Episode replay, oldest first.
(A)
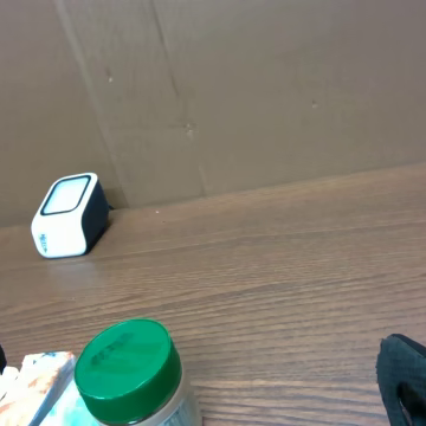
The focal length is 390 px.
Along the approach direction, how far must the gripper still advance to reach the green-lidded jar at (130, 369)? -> 10.2 cm.
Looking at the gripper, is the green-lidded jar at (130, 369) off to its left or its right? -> Left, no doubt.
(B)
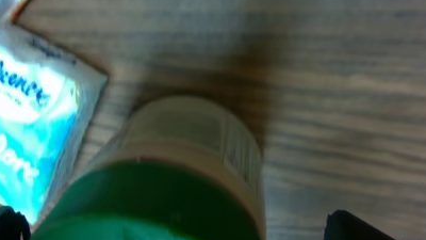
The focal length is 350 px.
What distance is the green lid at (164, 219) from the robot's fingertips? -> The gap is 2.3 cm.
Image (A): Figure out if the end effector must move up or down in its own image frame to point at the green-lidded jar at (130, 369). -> Down, in the camera frame.
